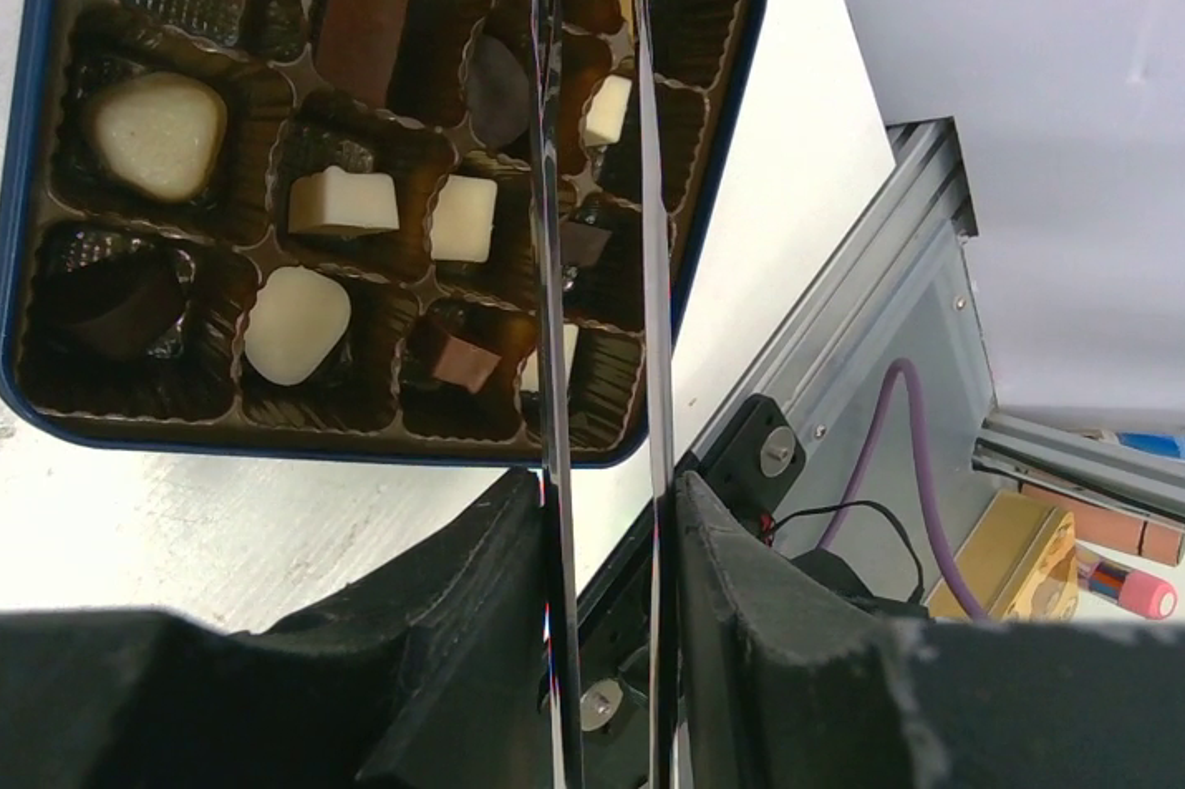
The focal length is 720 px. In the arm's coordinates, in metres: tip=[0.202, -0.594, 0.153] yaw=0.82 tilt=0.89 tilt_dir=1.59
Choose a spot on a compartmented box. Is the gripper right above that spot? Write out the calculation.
Compartmented box: at (198, 96)
Where the gripper would land: (400, 378)
Error right in the image ≈ -0.041 m
Error up in the image ≈ 0.079 m
Image right, in the arm's axes = (cos(yaw), sin(yaw)) = (cos(0.82), sin(0.82)) = (0.682, 0.731)
Image up, in the arm's axes = (-sin(yaw), cos(yaw)) = (-0.731, 0.682)
Move = error right × image right + error up × image up = -0.041 × (0.682, 0.731) + 0.079 × (-0.731, 0.682) = (-0.086, 0.024) m
Target = tip + move = (0.202, -0.594) + (-0.086, 0.024) = (0.116, -0.570) m
Length of the move = √((-0.086)² + 0.024²) = 0.089 m
Lined up (within 0.02 m)? 0.089 ≥ 0.02, so no
